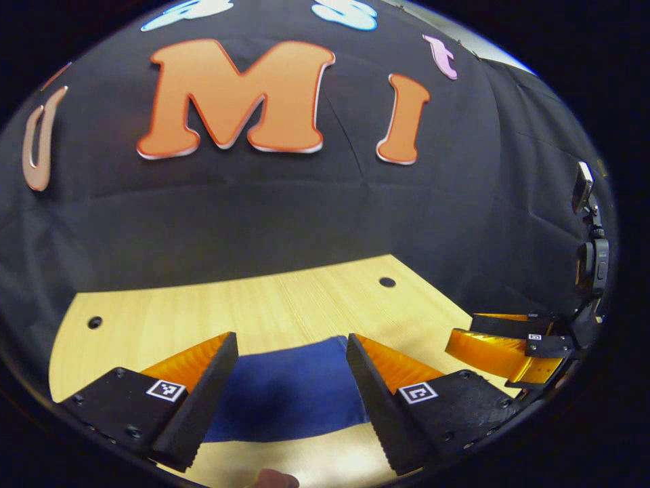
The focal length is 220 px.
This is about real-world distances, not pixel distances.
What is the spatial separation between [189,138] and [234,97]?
117mm

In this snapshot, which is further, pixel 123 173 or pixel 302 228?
pixel 302 228

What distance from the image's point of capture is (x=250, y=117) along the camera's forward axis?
30.8cm

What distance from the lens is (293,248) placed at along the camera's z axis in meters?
0.539

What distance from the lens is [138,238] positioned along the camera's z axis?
34.8 centimetres

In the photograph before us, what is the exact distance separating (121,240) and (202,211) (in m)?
0.224

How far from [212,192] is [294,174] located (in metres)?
0.171

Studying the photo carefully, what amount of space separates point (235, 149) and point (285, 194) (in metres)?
0.154

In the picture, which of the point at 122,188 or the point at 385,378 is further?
the point at 122,188

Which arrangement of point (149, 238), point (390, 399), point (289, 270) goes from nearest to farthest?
point (390, 399) < point (149, 238) < point (289, 270)

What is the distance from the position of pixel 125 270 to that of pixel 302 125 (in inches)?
22.32

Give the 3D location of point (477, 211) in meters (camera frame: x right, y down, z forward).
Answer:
(0.629, -0.148, 0.719)

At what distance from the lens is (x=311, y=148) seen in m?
0.392

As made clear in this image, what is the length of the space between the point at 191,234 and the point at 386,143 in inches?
19.70

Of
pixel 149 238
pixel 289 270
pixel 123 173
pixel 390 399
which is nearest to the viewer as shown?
pixel 390 399

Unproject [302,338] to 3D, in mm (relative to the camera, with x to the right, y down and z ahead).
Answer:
(-40, 221, 407)

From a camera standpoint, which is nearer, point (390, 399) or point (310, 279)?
point (390, 399)

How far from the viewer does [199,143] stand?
0.984 feet

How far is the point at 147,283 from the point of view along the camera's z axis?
41.4 cm

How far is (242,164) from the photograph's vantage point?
0.362 meters

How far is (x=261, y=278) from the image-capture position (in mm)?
559

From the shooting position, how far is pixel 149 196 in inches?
12.24

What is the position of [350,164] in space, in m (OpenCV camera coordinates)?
(0.059, -0.194, 0.438)
